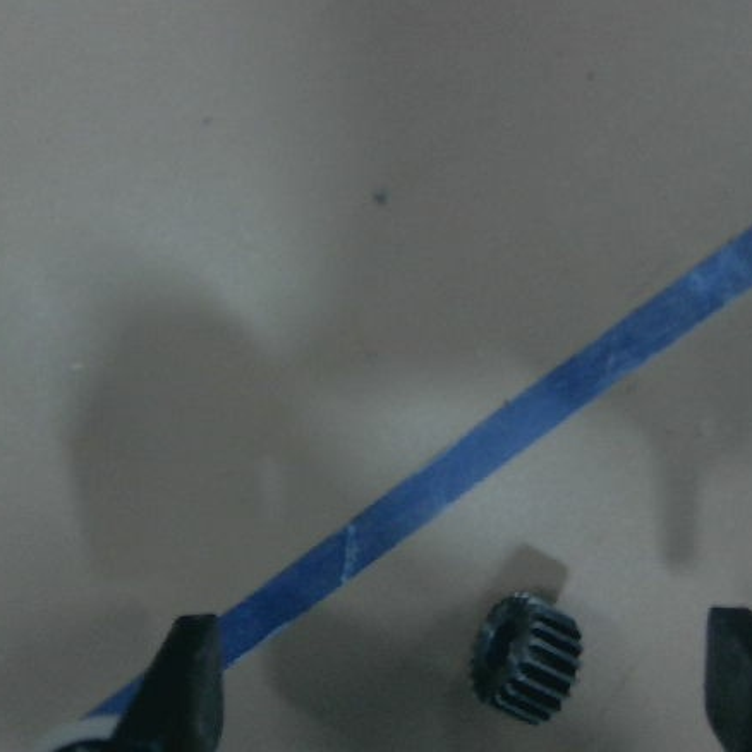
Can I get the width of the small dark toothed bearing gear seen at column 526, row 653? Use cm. 2.0 cm, roughly.
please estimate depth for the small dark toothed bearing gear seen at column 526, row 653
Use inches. Maybe 6.0 in.
